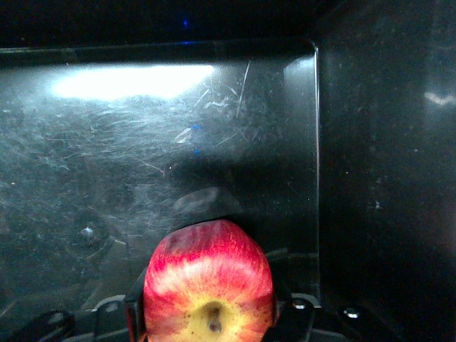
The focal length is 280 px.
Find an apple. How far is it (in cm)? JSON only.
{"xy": [209, 291], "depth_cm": 12.4}
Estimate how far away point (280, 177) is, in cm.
17.6
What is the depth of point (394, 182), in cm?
11.4
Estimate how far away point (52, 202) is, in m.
0.168
